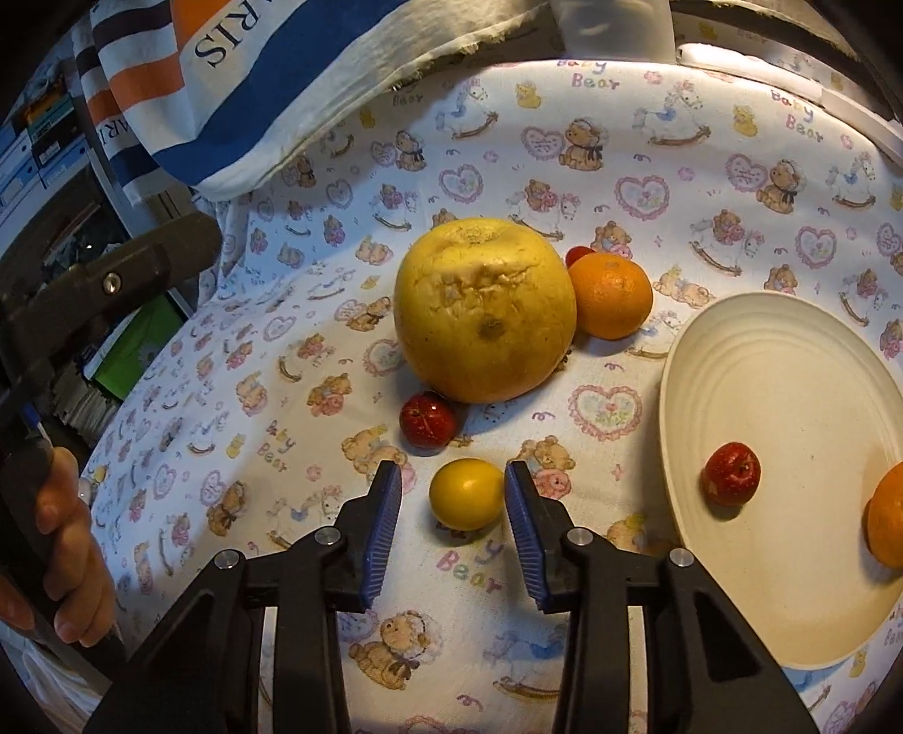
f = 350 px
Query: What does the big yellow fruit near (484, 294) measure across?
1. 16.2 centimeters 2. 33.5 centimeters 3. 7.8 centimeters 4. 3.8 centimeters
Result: 3
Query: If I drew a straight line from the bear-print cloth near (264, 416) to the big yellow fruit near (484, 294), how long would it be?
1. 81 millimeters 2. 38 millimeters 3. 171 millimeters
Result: 3
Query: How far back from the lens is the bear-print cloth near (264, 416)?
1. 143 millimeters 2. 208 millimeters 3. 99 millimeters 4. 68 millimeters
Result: 2
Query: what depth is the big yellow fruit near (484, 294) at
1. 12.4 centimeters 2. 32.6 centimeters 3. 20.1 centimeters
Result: 1
